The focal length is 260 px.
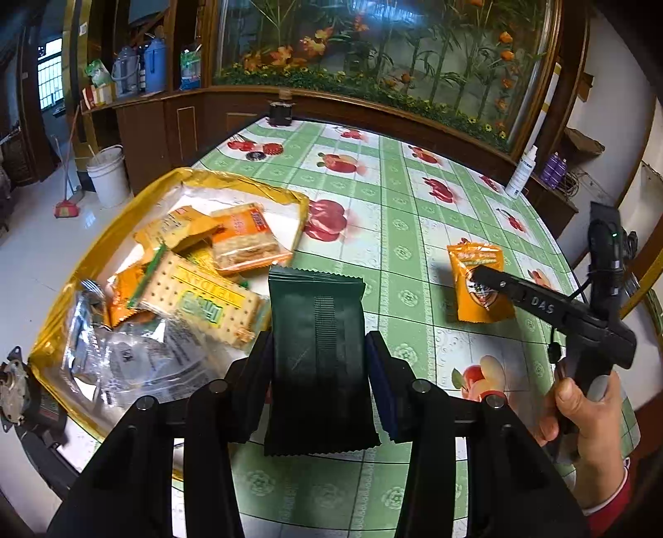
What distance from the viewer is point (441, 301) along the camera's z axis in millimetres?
261

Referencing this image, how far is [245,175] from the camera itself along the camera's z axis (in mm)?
371

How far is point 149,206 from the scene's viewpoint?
24.5 centimetres

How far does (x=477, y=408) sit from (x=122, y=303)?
0.236 m

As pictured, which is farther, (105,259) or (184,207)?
(184,207)

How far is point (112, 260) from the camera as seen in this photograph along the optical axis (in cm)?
20.2

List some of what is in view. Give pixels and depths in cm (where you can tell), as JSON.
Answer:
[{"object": "dark green snack packet", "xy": [316, 331], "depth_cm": 11.9}, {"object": "gold tray", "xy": [124, 223], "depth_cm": 21.2}, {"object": "white bucket", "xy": [108, 174]}]

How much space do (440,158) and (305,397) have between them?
2.289ft

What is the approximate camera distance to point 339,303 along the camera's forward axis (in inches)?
5.08

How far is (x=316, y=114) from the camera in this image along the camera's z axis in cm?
112.0

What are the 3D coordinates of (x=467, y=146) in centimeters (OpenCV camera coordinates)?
(79.4, -67.2, 107.8)

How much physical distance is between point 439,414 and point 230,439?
66mm

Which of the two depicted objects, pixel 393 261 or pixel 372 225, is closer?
pixel 393 261

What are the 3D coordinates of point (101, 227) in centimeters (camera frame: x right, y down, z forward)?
(-146.5, -30.0, 123.8)

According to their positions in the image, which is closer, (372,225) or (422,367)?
(422,367)

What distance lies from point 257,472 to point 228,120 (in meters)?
1.508

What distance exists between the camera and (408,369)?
3.48 inches

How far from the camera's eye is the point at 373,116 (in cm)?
108.7
